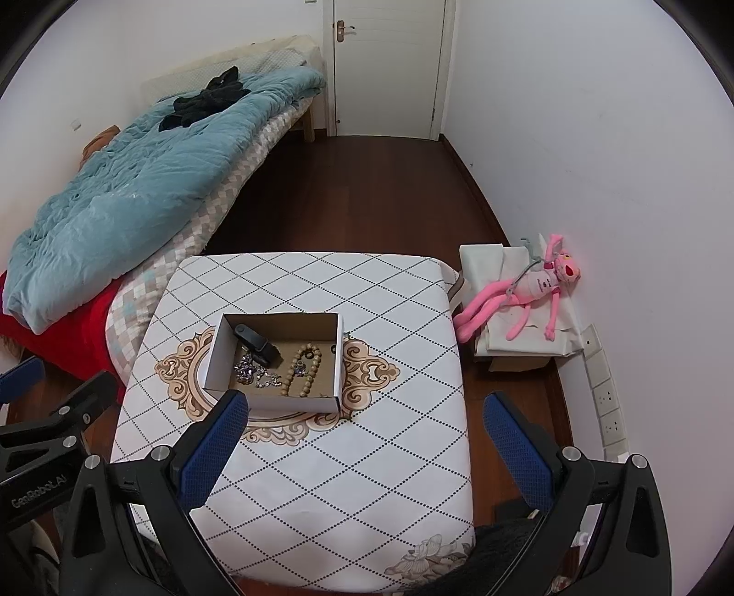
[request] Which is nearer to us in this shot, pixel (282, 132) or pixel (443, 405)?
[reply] pixel (443, 405)
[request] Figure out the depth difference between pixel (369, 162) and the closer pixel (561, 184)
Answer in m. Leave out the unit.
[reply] 1.01
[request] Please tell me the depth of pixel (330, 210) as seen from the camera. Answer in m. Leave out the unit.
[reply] 1.38
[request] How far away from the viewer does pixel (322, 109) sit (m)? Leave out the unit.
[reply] 1.81
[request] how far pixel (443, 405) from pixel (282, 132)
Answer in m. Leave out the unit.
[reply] 1.39
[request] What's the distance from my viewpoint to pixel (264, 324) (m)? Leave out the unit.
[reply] 0.40
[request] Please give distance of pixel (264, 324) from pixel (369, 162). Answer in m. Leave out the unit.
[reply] 1.68
